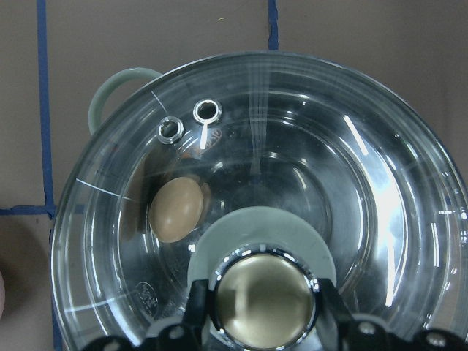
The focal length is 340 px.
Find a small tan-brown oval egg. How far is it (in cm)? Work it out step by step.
Position in the image: (176, 208)
Edges: (153, 232), (199, 186)
Size in the image = sqrt((199 - 153)^2 + (232 - 186)^2) = 65 px
True size: about 5.2 cm
Depth = focal length * true size / size in the image = 340 * 5.2 / 65 = 27.2 cm
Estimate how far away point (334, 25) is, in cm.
34.1
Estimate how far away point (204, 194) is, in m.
0.288
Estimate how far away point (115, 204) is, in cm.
22.2
